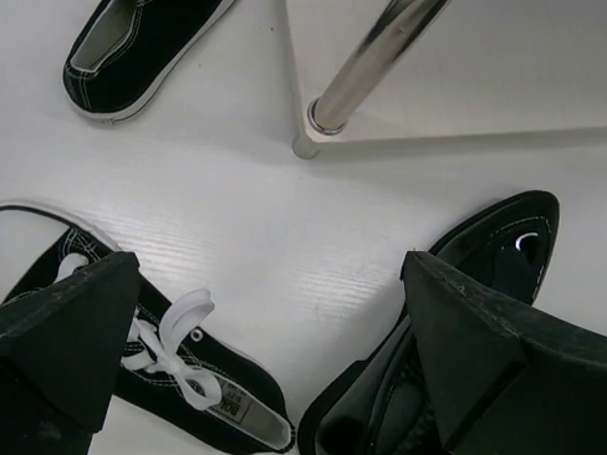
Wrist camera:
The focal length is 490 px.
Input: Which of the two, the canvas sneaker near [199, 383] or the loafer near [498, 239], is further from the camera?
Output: The loafer.
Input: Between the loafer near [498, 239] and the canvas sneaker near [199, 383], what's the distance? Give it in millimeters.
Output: 254mm.
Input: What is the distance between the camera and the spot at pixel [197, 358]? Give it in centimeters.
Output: 30.6cm.
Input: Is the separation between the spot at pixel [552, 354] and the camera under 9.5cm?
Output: Yep.
